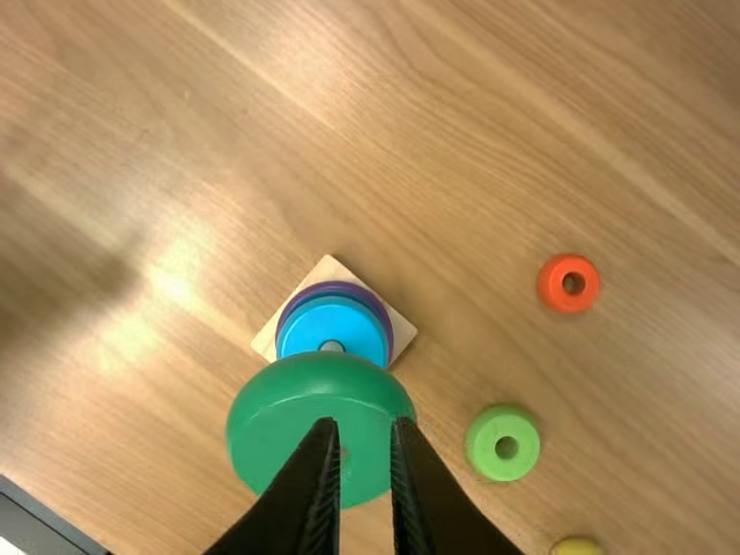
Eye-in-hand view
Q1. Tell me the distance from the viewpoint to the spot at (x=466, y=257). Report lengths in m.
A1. I'd say 0.333 meters.

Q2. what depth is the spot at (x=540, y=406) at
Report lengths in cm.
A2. About 33.8 centimeters from the camera.

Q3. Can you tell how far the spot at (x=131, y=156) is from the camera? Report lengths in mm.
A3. Looks like 320 millimeters.

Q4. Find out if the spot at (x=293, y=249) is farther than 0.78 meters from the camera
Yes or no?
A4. no

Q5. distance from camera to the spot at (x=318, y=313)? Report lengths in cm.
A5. I'd say 25.3 centimeters.

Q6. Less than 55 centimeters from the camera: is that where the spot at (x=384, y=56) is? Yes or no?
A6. yes

